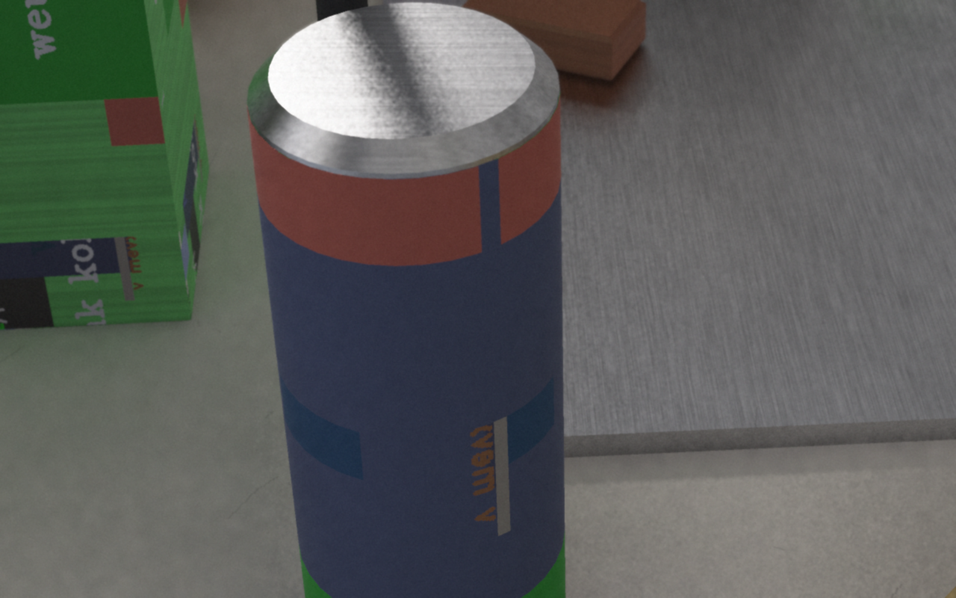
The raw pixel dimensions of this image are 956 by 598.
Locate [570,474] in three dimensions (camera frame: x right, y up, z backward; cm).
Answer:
(2.1, -4.0, -45.9)

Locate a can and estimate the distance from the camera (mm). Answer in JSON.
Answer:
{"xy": [417, 300], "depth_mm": 339}

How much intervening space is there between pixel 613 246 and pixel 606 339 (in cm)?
3.9

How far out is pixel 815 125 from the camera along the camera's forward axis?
56.1cm

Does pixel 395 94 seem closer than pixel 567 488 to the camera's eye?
Yes

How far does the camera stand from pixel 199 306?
1.688 ft

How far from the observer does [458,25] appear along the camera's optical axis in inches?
13.90

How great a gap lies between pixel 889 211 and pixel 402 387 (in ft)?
0.711

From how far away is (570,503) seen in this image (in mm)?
451

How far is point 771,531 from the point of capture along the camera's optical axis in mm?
442

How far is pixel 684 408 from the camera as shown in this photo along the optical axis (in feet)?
1.530

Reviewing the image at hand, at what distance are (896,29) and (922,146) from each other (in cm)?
6.4

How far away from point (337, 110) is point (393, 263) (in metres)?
0.027

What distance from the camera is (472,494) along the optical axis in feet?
1.204

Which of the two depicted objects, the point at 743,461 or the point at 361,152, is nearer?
the point at 361,152

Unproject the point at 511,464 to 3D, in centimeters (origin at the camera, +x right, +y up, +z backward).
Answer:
(0.6, -3.0, -36.8)

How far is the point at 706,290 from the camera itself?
50.2 centimetres

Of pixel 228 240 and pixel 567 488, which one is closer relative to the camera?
pixel 567 488
